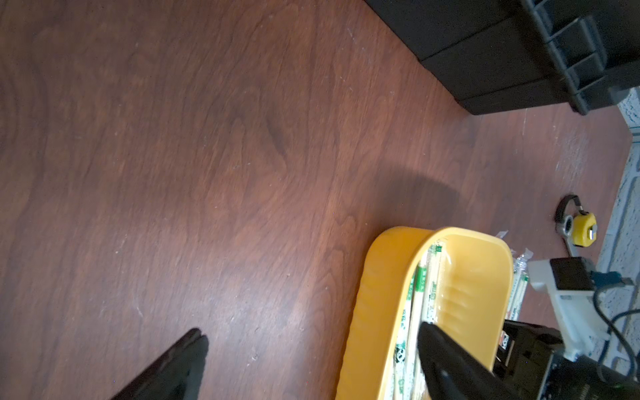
Please give the three-axis offset from the jaws to the black toolbox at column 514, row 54. (in inches) Use signs: + is right and up and forward.
[6, 4, 6]
Which way is the shallow yellow plastic tray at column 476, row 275 from the fingertips, left or right, and how far in inches? Count right as positive.
8
distance from camera to the shallow yellow plastic tray in inches?
11
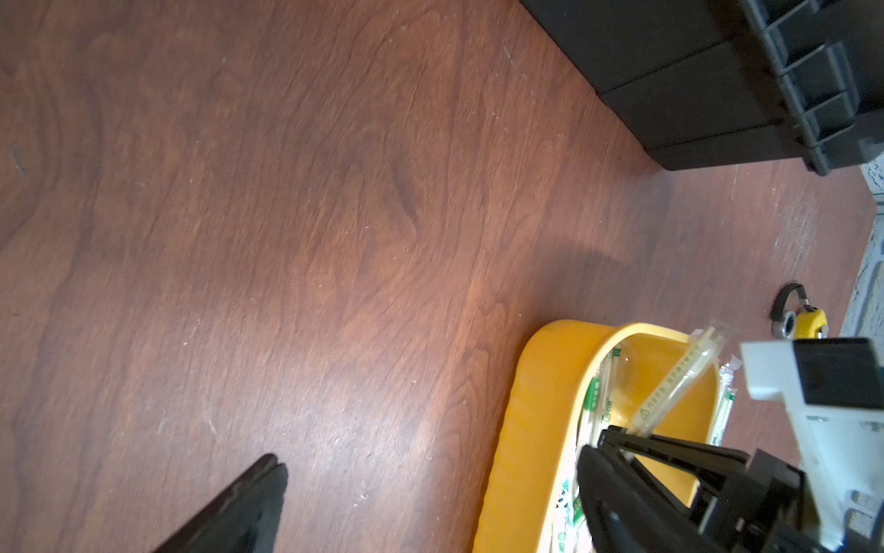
Please give the three-axis offset from the jaws to the black toolbox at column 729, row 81. (in inches) Use signs: + is right and up and forward.
[7, 4, 6]
Which way is the shallow yellow plastic tray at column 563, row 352 from the fingertips, left or right, and how far in inches? Use signs: + is right.
3
distance from camera to the shallow yellow plastic tray in inches?
8
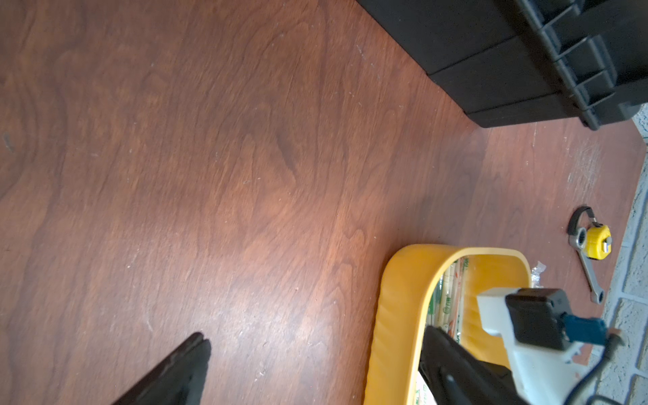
Please give the three-axis offset from the jaws to the black toolbox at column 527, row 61. (in inches) Count right and up and forward as positive.
[6, 4, 5]
Which way is the shallow yellow plastic tray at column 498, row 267 from the fingertips, left or right, and how far in inches? Positive means right.
8
distance from camera to the shallow yellow plastic tray in inches?
10
